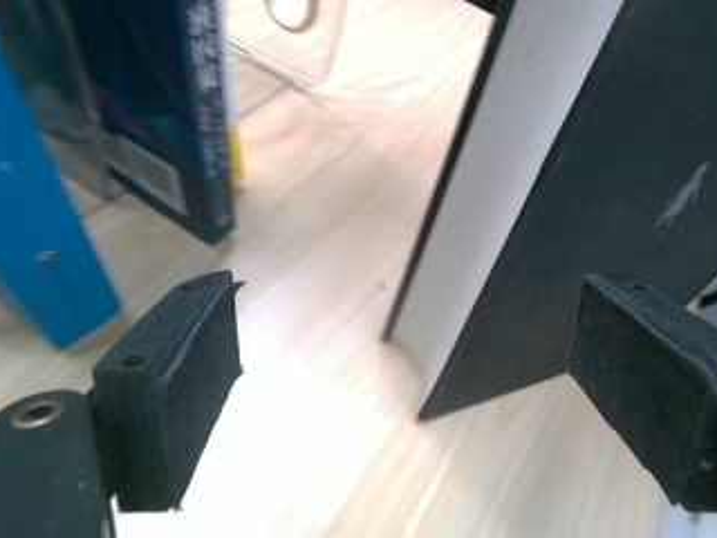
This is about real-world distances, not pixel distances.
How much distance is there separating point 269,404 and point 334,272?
0.247 ft

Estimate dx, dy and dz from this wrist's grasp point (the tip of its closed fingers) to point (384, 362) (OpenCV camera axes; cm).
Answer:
(0.2, 3.3, 10.0)

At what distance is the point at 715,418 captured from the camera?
6.3 cm

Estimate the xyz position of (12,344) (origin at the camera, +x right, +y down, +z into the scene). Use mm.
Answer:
(-130, 28, 180)

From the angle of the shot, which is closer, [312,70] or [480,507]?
[480,507]

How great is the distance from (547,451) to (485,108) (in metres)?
0.15

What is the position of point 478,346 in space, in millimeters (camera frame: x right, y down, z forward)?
(43, 28, 175)

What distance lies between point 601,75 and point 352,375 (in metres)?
0.14

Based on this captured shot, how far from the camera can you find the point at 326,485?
0.17m

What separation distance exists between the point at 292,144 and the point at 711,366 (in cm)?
26.2

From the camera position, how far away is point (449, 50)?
16.96 inches

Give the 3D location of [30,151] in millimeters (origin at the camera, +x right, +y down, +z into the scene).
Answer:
(-83, -30, 121)

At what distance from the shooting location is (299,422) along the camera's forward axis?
188 mm

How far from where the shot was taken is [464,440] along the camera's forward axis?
0.652ft

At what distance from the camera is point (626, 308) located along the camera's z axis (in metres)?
0.08

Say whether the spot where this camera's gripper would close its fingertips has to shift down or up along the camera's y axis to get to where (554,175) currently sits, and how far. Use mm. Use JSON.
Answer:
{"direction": "up", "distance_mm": 32}

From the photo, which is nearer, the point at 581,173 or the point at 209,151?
the point at 581,173

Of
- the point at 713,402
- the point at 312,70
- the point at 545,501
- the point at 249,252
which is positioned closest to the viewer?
the point at 713,402

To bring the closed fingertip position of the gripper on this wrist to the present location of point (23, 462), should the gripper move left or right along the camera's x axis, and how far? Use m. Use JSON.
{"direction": "left", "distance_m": 0.045}

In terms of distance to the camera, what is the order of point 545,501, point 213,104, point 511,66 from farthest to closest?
1. point 545,501
2. point 213,104
3. point 511,66

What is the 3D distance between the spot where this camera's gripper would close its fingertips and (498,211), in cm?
4.9

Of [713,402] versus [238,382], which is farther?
[238,382]

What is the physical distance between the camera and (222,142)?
186mm

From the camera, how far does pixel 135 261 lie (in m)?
0.22

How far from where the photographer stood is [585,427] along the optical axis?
0.22m

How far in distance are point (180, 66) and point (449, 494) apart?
0.18 m
